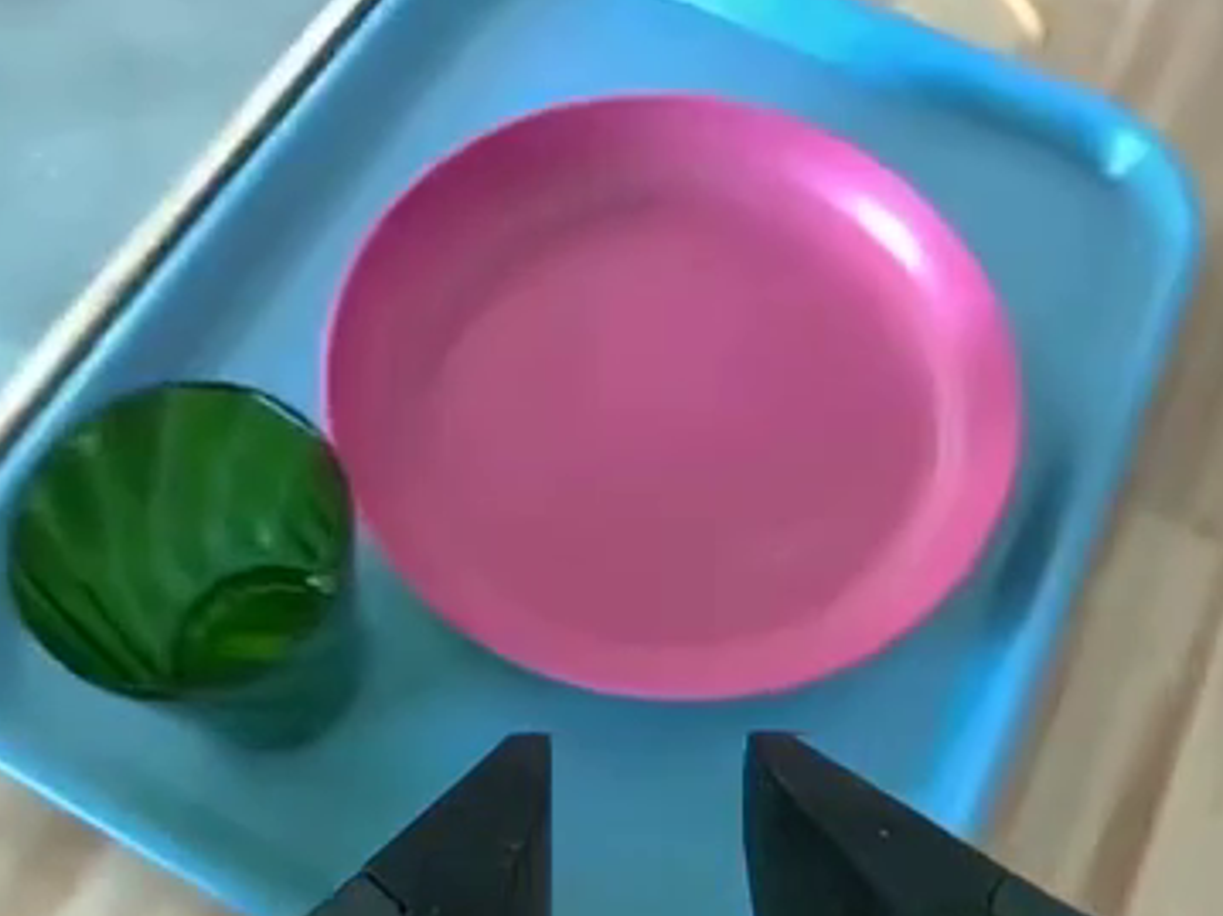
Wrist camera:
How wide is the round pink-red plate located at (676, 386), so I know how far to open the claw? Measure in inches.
Roughly 9.7 inches

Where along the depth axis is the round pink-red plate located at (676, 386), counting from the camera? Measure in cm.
Roughly 42.5 centimetres

